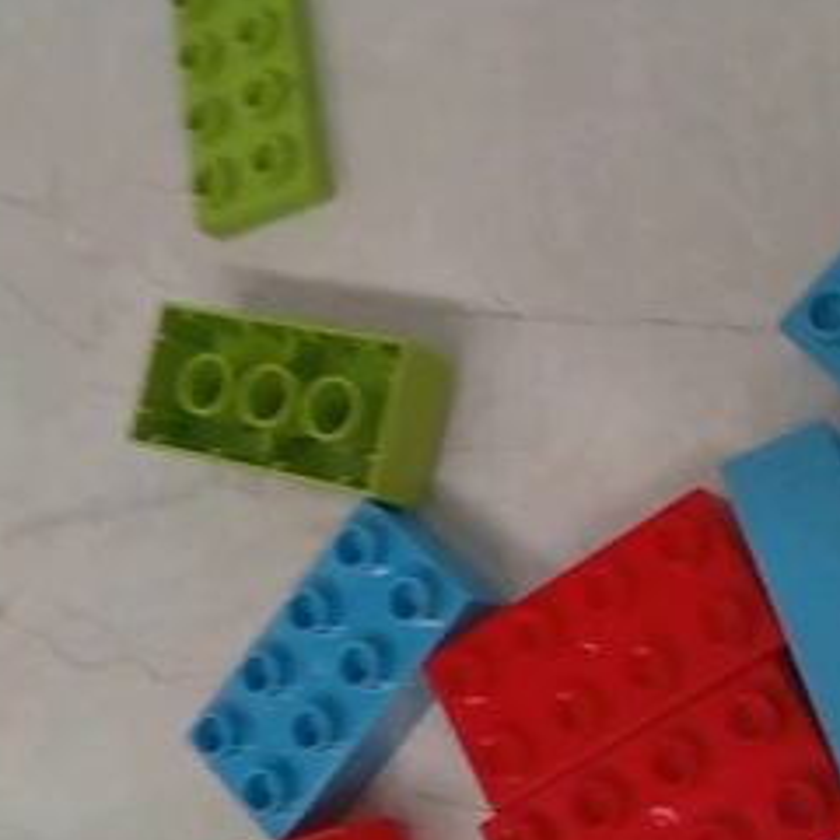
1. In standard image coordinates, is the x value of the flat lime plate @ <250, 82> less than half the image width?
[A] yes
[B] no
A
2. Which half, bottom or top, does the flat lime plate @ <250, 82> occupy after the frame is given a three-quarter turn clockwise?
[A] bottom
[B] top
A
3. Is the lime brick @ <288, 393> lost if only the left half of the frame is kept?
[A] no
[B] yes
A
